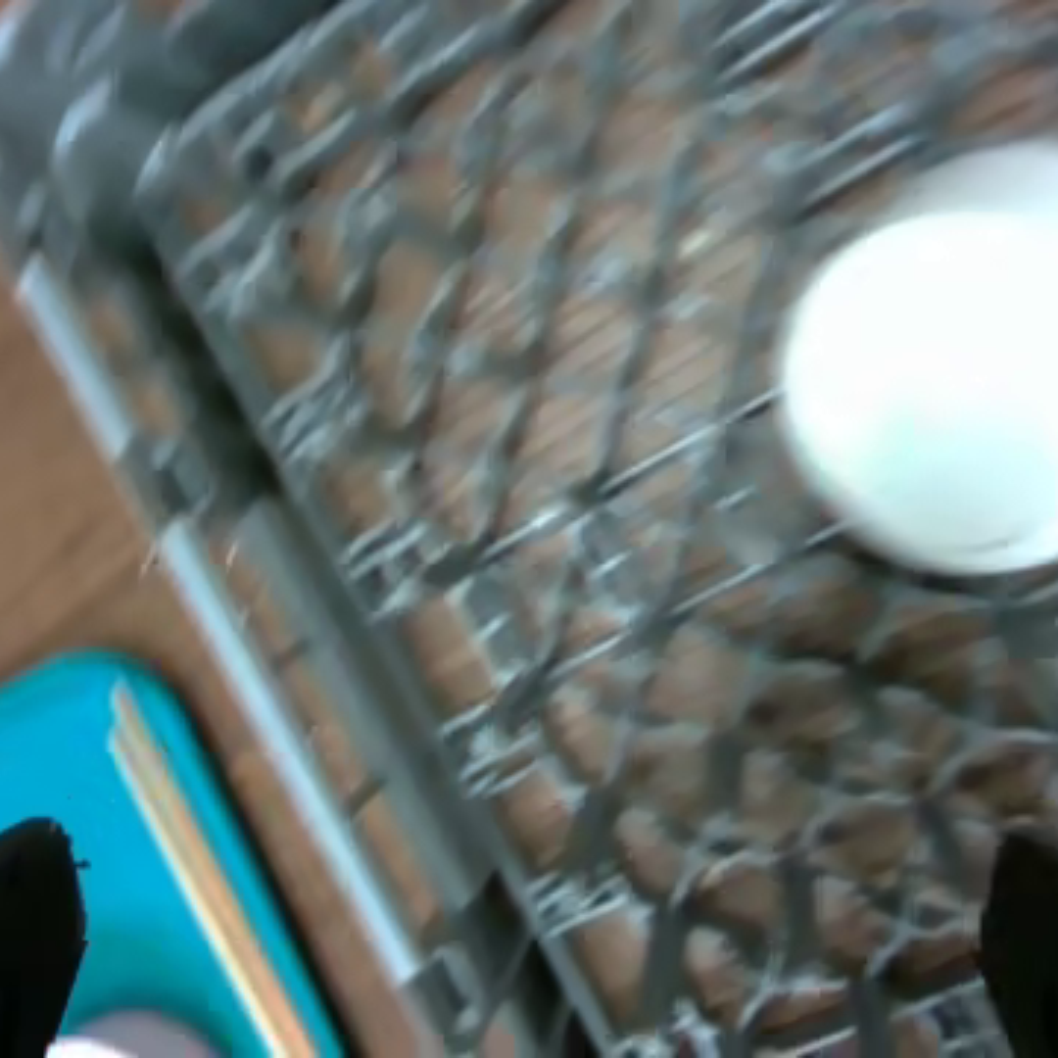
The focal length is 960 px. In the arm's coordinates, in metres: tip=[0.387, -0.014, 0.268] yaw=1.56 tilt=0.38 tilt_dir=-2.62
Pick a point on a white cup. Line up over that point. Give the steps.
White cup: at (1030, 339)
Where the gripper would land: (678, 545)
Offset right in the picture ≈ 0.088 m
Offset up in the picture ≈ 0.066 m
Picture right, in the arm's axes = (cos(yaw), sin(yaw)) = (cos(1.56), sin(1.56)) = (0.011, 1.000)
Picture up, in the arm's axes = (-sin(yaw), cos(yaw)) = (-1.000, 0.011)
Move = offset right * picture right + offset up * picture up = 0.088 * (0.011, 1.000) + 0.066 * (-1.000, 0.011) = (-0.065, 0.089) m
Target = tip + move = (0.387, -0.014) + (-0.065, 0.089) = (0.322, 0.075) m
Distance to move = sqrt((-0.065)^2 + 0.089^2) = 0.110 m
Already lined up (within 0.02 m)? 0.110 >= 0.02, so no
